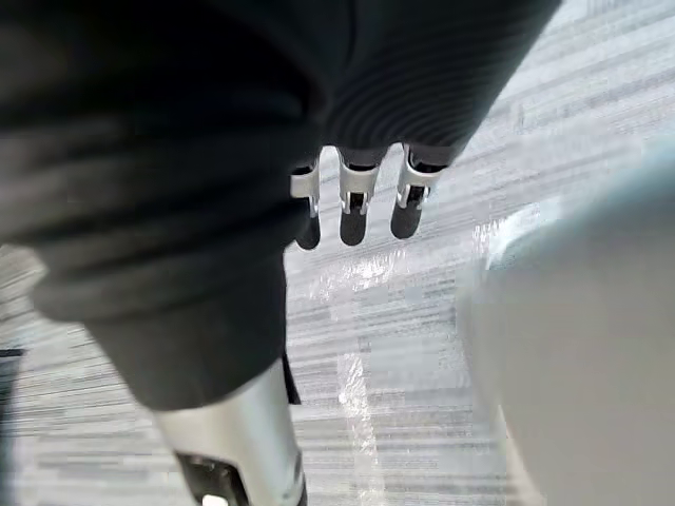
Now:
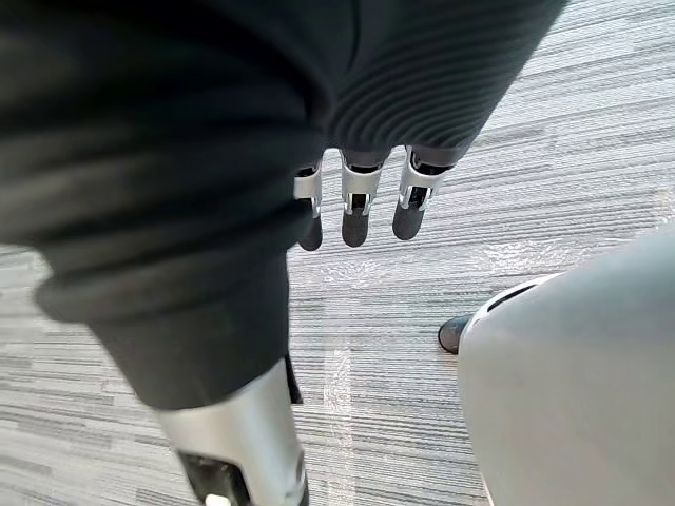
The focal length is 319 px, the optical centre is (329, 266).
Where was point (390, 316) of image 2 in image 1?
[392, 313]
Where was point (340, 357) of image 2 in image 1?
[351, 360]
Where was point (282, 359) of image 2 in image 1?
on the gripper
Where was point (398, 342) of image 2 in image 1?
[403, 336]
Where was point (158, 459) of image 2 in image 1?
hidden
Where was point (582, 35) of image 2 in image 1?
hidden
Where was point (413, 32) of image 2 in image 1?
on the gripper
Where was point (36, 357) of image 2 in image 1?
[74, 402]
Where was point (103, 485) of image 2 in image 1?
out of view
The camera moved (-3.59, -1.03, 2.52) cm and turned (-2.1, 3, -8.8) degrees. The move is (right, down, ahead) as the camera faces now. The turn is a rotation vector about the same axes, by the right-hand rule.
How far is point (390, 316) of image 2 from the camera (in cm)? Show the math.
In image 1: (392, 313)
Lens distortion: small
With the camera's turn undone = (392, 313) rotated by (2.1, -3, 8.8) degrees = (368, 308)
Disparity in x = 368 - 390 = -22 px
Pixels from centre = 368 - 329 = 39 px
Depth = (focal length * move right - pixels from centre * move ahead) / disparity = (319 * (-3.59) - 39 * 2.52) / (-22) = (-1145.21 - 98.28) / (-22) = -1243.49 / (-22) = 56.5 cm
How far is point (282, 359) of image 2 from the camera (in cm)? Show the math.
In image 1: it moves with the camera, so can't triangulate
Estimated depth ≈ 7.1 cm
